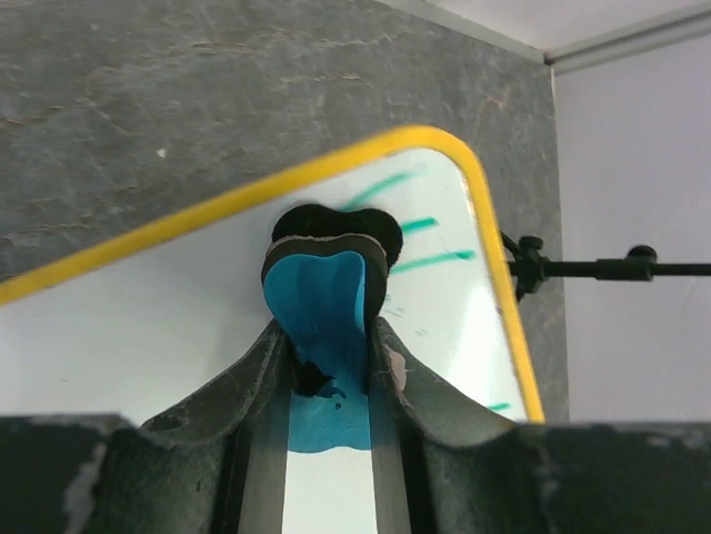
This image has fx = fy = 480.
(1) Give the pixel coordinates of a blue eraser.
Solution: <323, 302>
